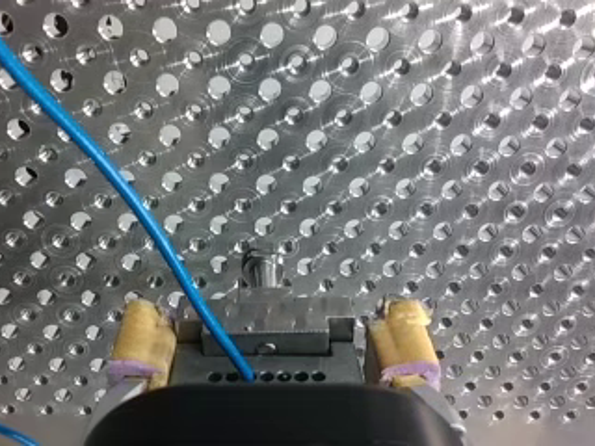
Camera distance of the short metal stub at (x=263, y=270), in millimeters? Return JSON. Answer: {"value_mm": 242}
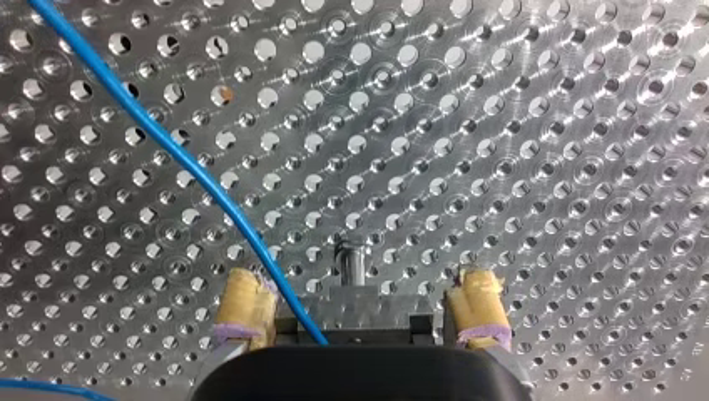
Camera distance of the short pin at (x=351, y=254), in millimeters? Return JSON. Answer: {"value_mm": 247}
